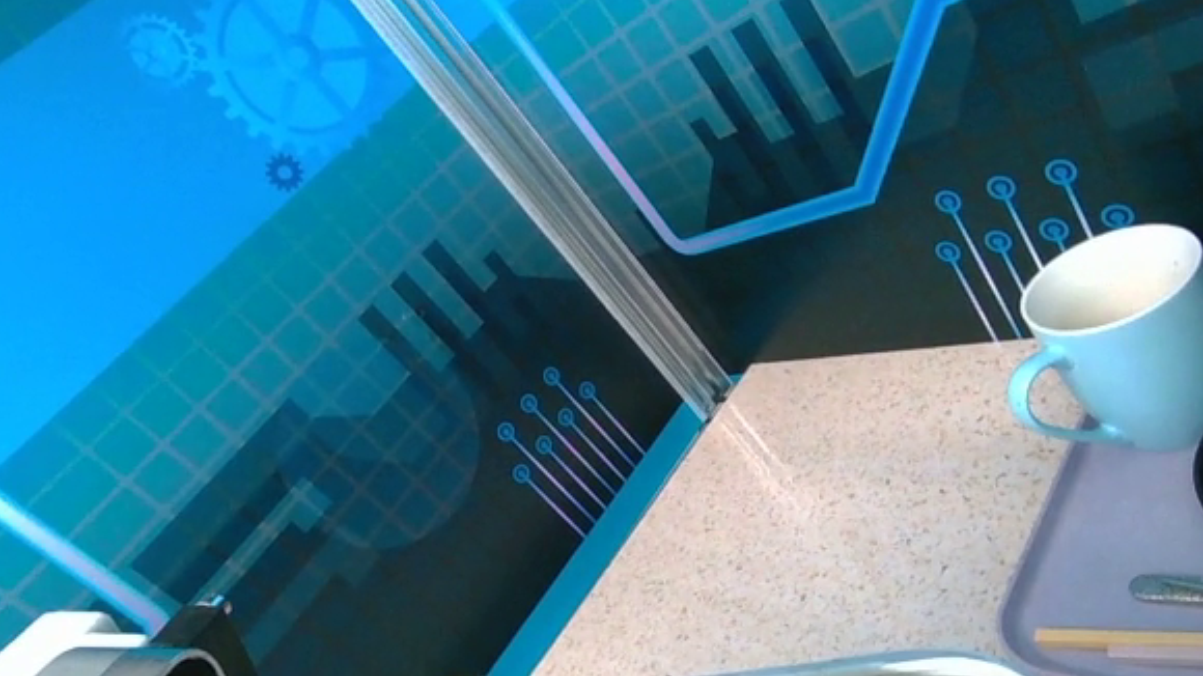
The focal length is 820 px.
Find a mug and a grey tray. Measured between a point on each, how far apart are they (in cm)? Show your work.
Mug: at (1125, 336), depth ≈ 39.3 cm
Grey tray: at (1112, 606), depth ≈ 40.0 cm
Gap in the image plane ≈ 13.3 cm
Depth gap = 40.0 − 39.3 = 0.7 cm
Total distance = √(gap in the image plane² + depth gap²) = √(13.3² + 0.7²) = 13.3 cm
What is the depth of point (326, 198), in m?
0.684
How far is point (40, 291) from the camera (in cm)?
57.6
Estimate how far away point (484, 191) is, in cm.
76.0
